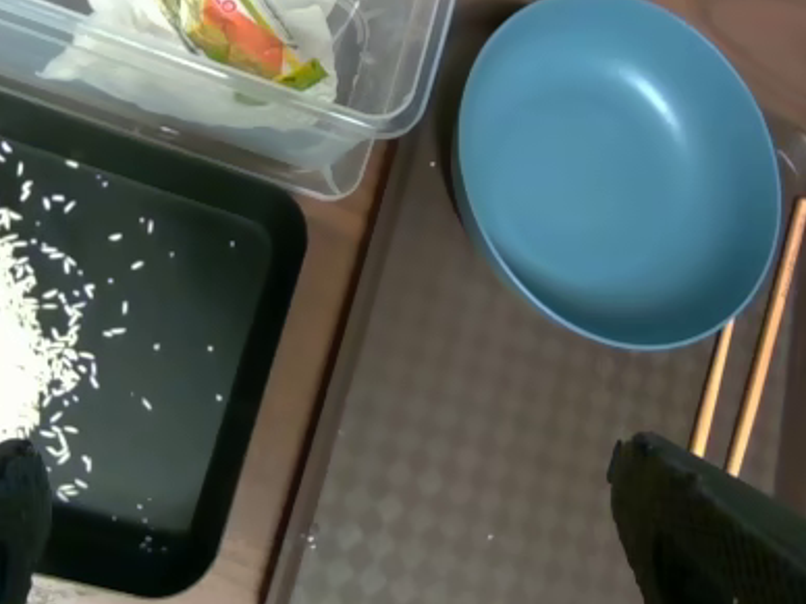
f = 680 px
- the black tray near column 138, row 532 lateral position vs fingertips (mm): left by 87
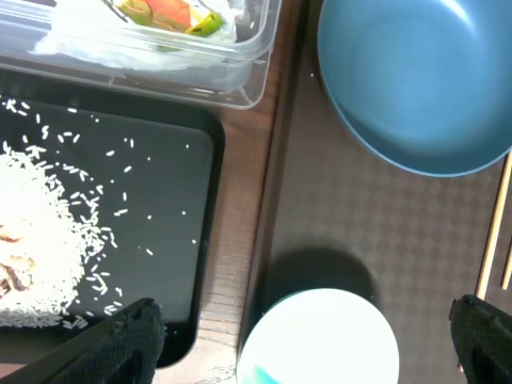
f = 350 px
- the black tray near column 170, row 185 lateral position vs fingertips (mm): left by 108
